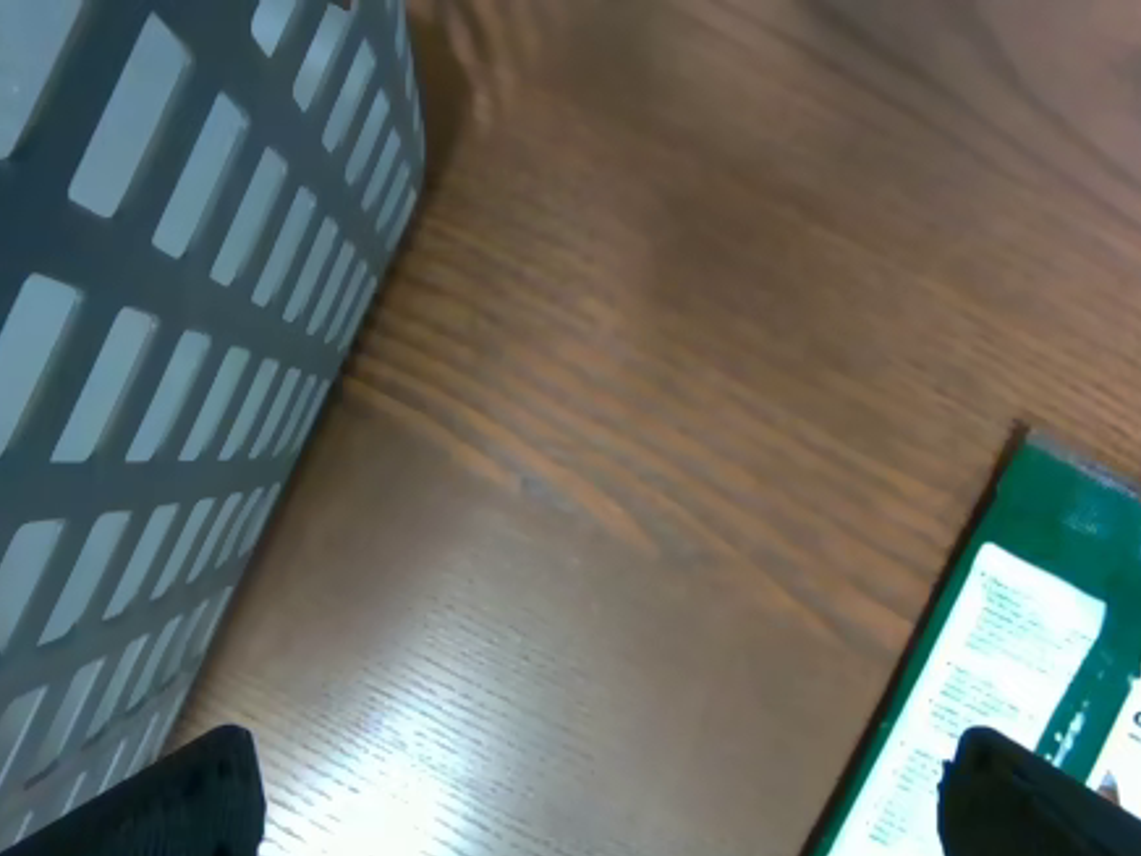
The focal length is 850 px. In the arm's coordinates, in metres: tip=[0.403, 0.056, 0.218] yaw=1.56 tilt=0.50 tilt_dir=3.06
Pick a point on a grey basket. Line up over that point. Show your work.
Grey basket: pixel (90, 184)
Spot straight below the gripper: (573, 587)
Gap right in the image ≈ -0.066 m
Gap up in the image ≈ 0.070 m
Image right, in the arm's axes = (cos(yaw), sin(yaw)) = (cos(1.56), sin(1.56)) = (0.011, 1.000)
Image up, in the arm's axes = (-sin(yaw), cos(yaw)) = (-1.000, 0.011)
Move = gap right × image right + gap up × image up = -0.066 × (0.011, 1.000) + 0.070 × (-1.000, 0.011) = (-0.071, -0.065) m
New position = tip + move = (0.403, 0.056) + (-0.071, -0.065) = (0.332, -0.009) m
Distance to move = √((-0.071)² + (-0.065)²) = 0.096 m
Lined up already (within 0.02 m)? 0.096 ≥ 0.02, so no
